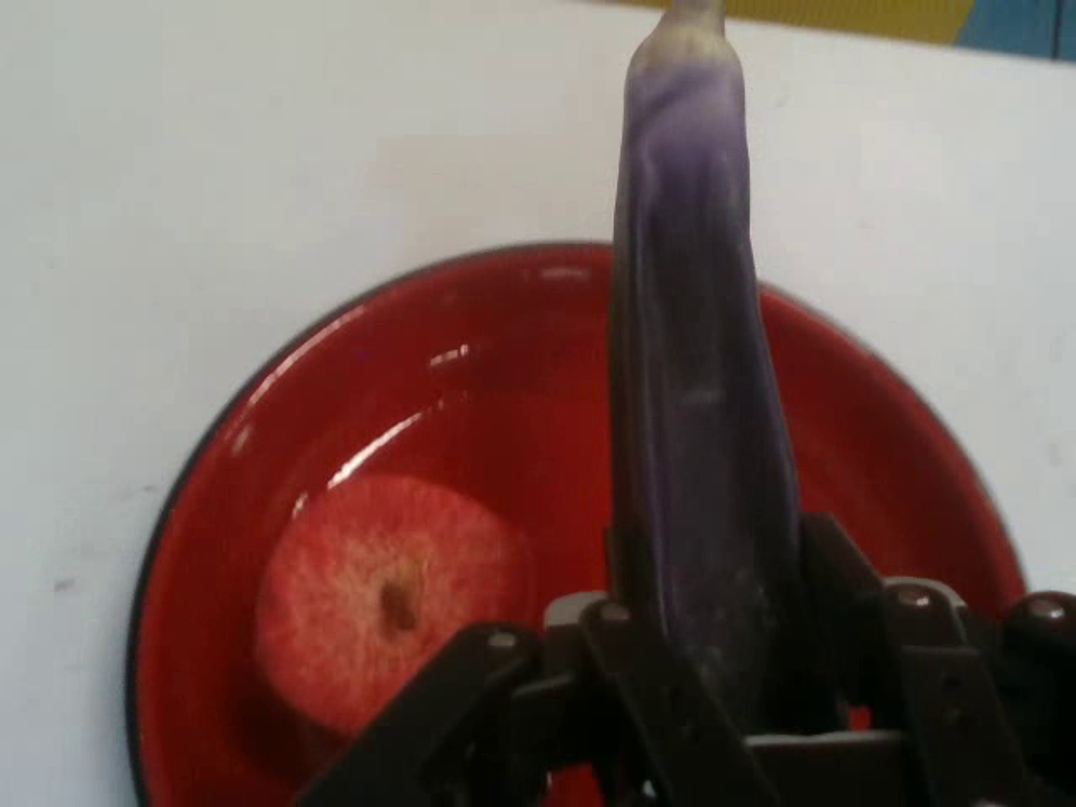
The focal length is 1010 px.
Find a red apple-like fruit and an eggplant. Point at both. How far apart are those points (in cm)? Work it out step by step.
Red apple-like fruit: pixel (387, 564), depth ~ 25.8 cm
Eggplant: pixel (703, 537), depth ~ 17.0 cm
Gap across the image ~ 6.9 cm
Depth gap = 25.8 - 17.0 = 8.8 cm
Straight-line distance = sqrt(gap across the image**2 + depth gap**2) = sqrt(6.9**2 + 8.8**2) = 11.2 cm
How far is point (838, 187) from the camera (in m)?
0.406
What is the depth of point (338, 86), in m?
0.417
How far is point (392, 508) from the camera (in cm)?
26.6
